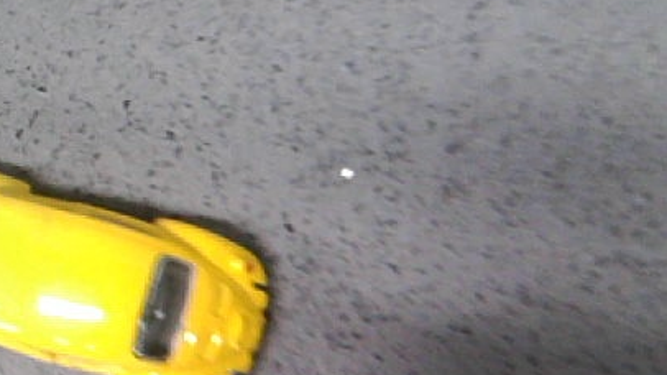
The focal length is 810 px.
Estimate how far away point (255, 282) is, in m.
0.22
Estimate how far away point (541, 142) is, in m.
0.23
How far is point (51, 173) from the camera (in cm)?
24.4
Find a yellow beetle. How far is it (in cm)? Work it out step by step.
Pixel: (151, 305)
Edge pixels: (54, 361), (95, 207)
Apparent size = √((95 − 54)² + (361 − 207)²) = 159 px
Physical size ≈ 4.2 cm
Distance = focal length × physical size ÷ apparent size = 810 × 4.2 ÷ 159 = 21.4 cm
